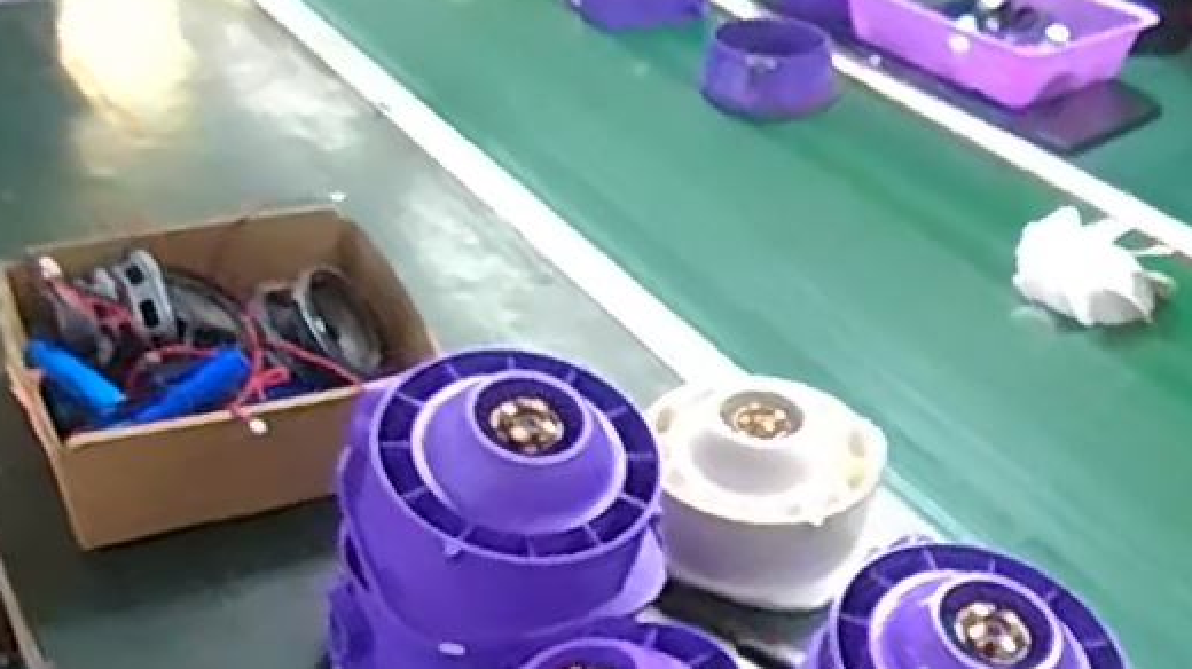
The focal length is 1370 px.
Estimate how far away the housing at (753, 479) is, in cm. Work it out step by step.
Edges: (658, 455), (887, 455)
Actual size ≈ 12.5 cm
Apparent size = 887 - 658 = 229 px
Depth = focal length × actual size / apparent size = 1370 × 12.5 / 229 = 74.8 cm
